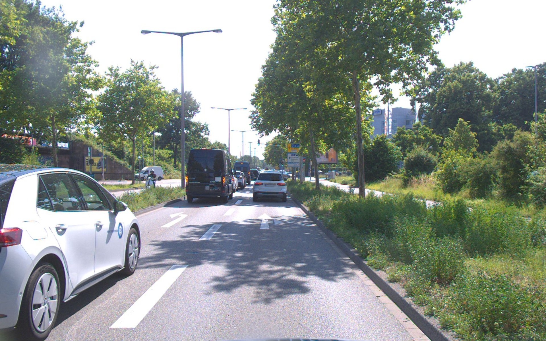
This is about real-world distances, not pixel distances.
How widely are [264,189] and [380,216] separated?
45.6ft

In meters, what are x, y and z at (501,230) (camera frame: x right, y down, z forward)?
(4.32, 1.14, 8.84)

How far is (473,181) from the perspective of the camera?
949 inches

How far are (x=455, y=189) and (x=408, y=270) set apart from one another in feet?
72.7

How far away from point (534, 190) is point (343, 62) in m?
9.30

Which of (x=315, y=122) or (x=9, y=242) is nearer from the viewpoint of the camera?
(x=9, y=242)

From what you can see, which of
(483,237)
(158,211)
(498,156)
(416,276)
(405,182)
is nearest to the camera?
(416,276)

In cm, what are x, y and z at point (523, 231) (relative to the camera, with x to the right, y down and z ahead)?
(512, 127, 956)

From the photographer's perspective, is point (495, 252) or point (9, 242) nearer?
point (9, 242)

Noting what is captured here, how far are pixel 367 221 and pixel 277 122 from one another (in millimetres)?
39953

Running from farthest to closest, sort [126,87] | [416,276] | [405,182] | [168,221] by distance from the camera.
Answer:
[126,87] > [405,182] > [168,221] > [416,276]

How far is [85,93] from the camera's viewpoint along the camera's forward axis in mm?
33300

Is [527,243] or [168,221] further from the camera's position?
[168,221]

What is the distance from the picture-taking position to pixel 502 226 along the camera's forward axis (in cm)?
879

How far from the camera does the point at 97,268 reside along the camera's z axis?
5.32 m

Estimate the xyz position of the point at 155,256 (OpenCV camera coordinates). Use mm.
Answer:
(-2249, 1556, 8463)

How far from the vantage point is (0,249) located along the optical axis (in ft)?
11.4

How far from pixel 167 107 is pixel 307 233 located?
4166 cm

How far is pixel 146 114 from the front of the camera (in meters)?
48.5

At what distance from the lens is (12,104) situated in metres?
31.9

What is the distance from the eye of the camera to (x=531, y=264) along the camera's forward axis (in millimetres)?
7093

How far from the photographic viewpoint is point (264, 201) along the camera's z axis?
24.5 m

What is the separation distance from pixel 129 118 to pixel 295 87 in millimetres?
24426
